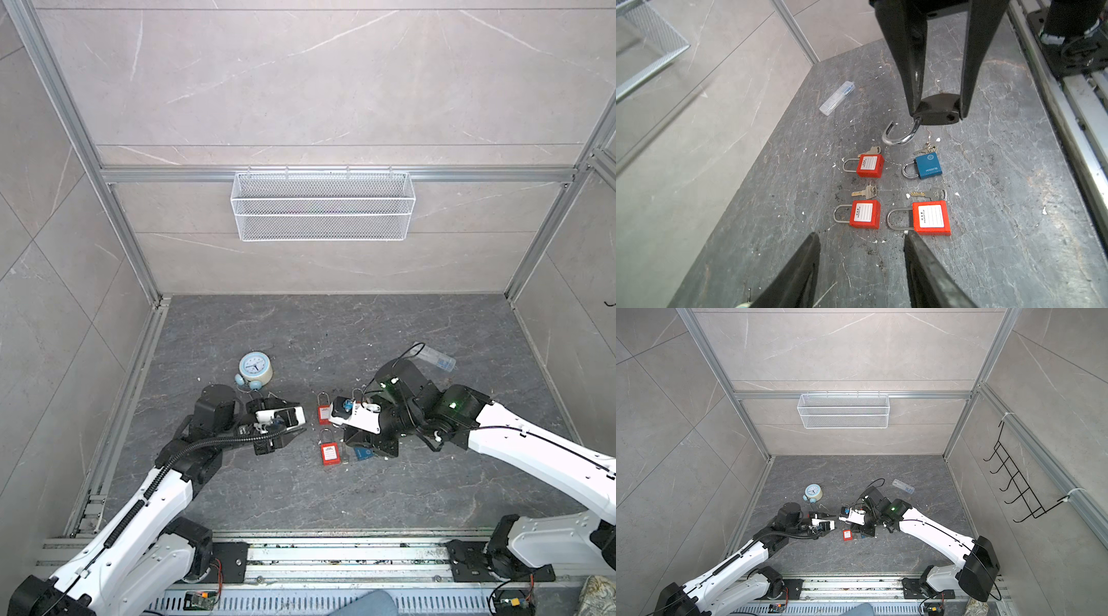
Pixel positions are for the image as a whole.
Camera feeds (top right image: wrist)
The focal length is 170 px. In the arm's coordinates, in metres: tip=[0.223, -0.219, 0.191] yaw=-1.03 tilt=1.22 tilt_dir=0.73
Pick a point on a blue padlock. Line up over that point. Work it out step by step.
Blue padlock: at (927, 165)
Where the gripper would land: (927, 278)
Offset right in the image: about 0.039 m
Offset up in the image: about 0.140 m
Image right, in the arm's axes = (cos(yaw), sin(yaw)) = (cos(-1.03), sin(-1.03)) = (0.515, -0.857)
Image up, in the arm's axes = (-sin(yaw), cos(yaw)) = (0.857, 0.515)
Move = offset right * image right + offset up * image up = 0.039 * (0.515, -0.857) + 0.140 * (0.857, 0.515) = (0.140, 0.039) m
New position = tip + move = (0.223, -0.219) + (0.140, 0.039) = (0.363, -0.180) m
Length of the move = sqrt(0.140^2 + 0.039^2) = 0.145 m
Already lined up (within 0.02 m)? 0.145 >= 0.02, so no
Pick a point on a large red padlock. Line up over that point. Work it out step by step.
Large red padlock: at (931, 217)
Where the gripper would land: (927, 278)
Offset right in the image: about 0.025 m
Offset up in the image: about 0.062 m
Image right, in the arm's axes = (cos(yaw), sin(yaw)) = (cos(-1.03), sin(-1.03)) = (0.515, -0.857)
Image up, in the arm's axes = (-sin(yaw), cos(yaw)) = (0.857, 0.515)
Move = offset right * image right + offset up * image up = 0.025 * (0.515, -0.857) + 0.062 * (0.857, 0.515) = (0.066, 0.011) m
New position = tip + move = (0.223, -0.219) + (0.066, 0.011) = (0.289, -0.208) m
Length of the move = sqrt(0.066^2 + 0.011^2) = 0.067 m
Already lined up (within 0.02 m)? 0.067 >= 0.02, so no
